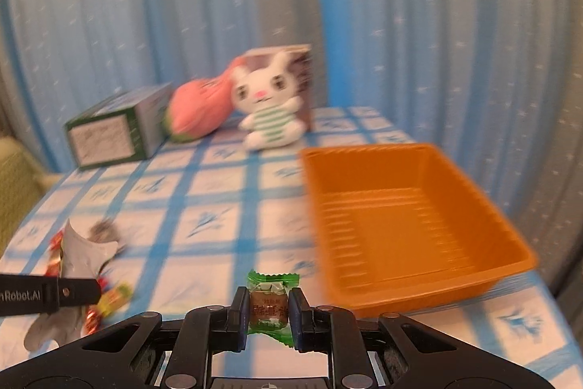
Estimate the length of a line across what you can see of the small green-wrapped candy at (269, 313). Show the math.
Physical size ≈ 3.0 cm
Edge pixels: (268, 335), (273, 274)
Size in pixels = sqrt((273 - 268)^2 + (335 - 274)^2) = 61 px
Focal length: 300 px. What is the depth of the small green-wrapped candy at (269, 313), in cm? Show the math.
Distance from the camera = focal length * physical size / size in pixels = 300 * 3.0 / 61 = 14.8 cm
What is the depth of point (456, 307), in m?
0.257
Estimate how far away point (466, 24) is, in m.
0.526
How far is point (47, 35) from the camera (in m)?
0.814
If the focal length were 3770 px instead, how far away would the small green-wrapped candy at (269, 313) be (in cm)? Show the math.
Distance from the camera = focal length * physical size / size in pixels = 3770 * 3.0 / 61 = 185.4 cm
